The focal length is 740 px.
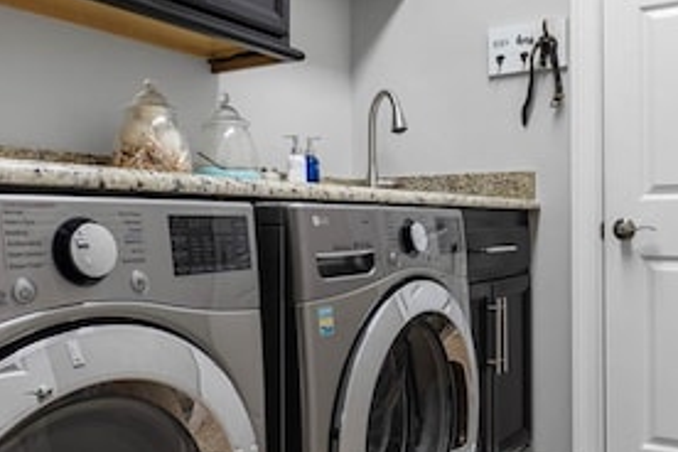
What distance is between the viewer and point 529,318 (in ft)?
7.85

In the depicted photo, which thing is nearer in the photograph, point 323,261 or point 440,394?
point 323,261

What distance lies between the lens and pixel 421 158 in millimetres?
2622

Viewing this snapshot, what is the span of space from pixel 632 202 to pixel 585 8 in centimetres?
62

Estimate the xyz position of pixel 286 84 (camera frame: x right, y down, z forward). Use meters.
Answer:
(-0.18, -0.48, 2.49)

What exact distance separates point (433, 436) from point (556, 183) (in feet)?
3.59

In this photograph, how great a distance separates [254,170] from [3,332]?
1.38 metres

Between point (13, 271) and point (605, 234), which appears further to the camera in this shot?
point (605, 234)

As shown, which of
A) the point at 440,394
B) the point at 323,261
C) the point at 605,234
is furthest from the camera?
the point at 605,234

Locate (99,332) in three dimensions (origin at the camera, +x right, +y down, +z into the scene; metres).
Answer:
(-0.26, 0.12, 0.82)

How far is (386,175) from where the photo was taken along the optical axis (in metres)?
2.69

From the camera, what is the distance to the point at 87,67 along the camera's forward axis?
1.89 meters

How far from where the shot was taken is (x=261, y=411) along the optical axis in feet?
3.47

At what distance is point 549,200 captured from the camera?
7.77 ft

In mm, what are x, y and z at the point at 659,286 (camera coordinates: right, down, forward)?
(953, 178, 2183)

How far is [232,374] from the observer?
100 centimetres

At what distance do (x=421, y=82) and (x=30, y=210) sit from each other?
2002mm

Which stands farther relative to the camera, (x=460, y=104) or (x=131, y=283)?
(x=460, y=104)

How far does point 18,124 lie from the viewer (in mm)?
1741

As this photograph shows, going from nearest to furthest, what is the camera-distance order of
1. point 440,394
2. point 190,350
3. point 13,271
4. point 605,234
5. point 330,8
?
point 13,271
point 190,350
point 440,394
point 605,234
point 330,8

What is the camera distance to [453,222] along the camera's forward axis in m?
1.61

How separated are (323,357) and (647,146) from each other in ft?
4.86

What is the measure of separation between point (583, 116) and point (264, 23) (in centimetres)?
104
